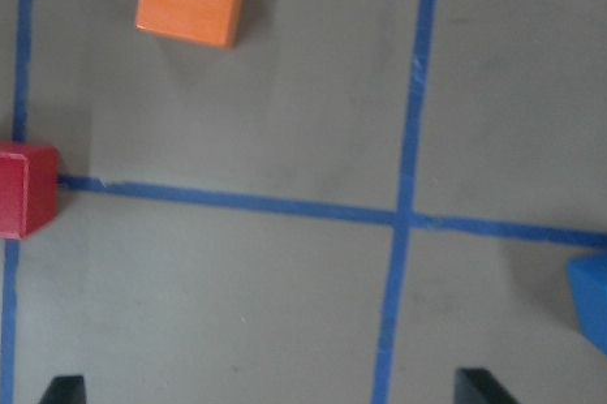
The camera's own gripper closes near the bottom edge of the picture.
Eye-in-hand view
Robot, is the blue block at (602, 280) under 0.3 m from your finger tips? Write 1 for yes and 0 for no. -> 1
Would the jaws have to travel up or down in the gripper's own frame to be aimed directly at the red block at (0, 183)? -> up
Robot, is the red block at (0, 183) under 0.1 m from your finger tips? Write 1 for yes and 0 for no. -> 0
